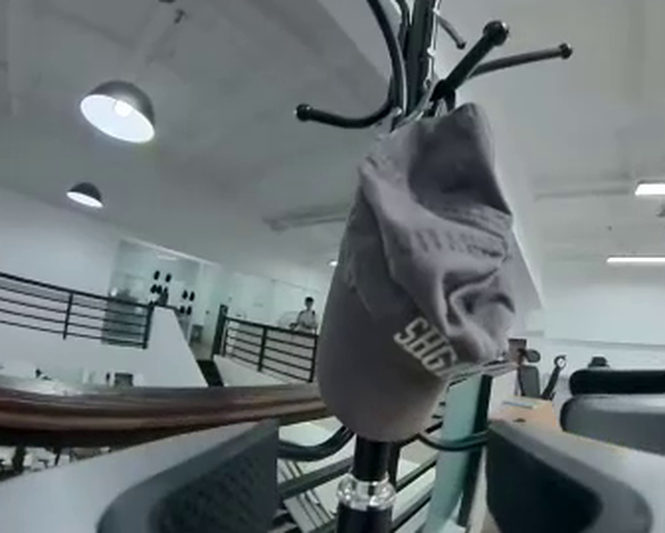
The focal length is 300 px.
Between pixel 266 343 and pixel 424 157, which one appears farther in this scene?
pixel 266 343

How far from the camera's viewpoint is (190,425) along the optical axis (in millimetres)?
423

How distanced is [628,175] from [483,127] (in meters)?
4.39

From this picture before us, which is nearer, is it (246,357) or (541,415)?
(541,415)

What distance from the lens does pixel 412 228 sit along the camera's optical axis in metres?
0.12

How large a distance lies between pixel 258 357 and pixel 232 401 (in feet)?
17.28

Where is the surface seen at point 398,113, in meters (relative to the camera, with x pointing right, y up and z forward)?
(0.063, 0.154, 0.278)

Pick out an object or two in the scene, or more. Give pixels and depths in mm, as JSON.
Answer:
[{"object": "cap", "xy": [428, 270], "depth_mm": 118}]

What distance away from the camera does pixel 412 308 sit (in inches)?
4.87

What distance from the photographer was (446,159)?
0.15 metres

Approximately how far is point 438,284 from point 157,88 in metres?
3.93

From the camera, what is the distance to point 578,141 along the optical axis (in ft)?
8.10

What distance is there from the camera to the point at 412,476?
3.162ft

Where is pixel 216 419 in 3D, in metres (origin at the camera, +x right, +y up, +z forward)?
(-0.198, -0.248, 0.456)

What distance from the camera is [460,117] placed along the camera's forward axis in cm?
14.9

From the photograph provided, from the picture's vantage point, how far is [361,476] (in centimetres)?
22.5

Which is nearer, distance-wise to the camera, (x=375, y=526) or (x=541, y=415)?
(x=375, y=526)

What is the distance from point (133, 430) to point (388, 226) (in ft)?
1.50
